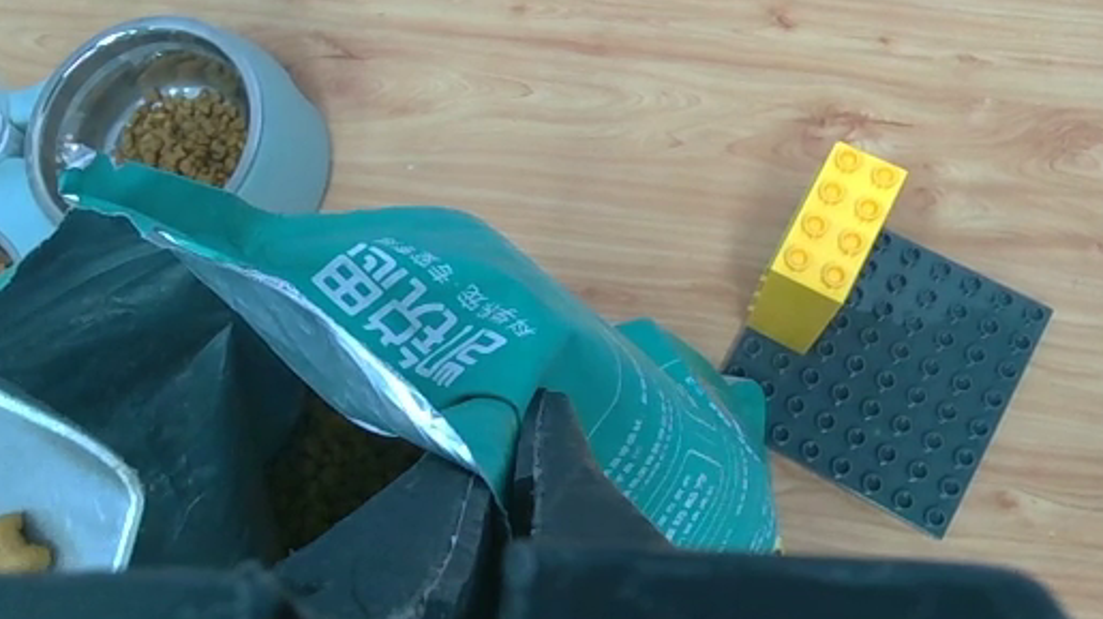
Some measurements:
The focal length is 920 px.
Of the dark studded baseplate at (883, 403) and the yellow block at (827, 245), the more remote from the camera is the dark studded baseplate.
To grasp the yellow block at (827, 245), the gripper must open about 3.1 cm.
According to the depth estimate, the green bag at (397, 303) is 13.2 cm from the camera.
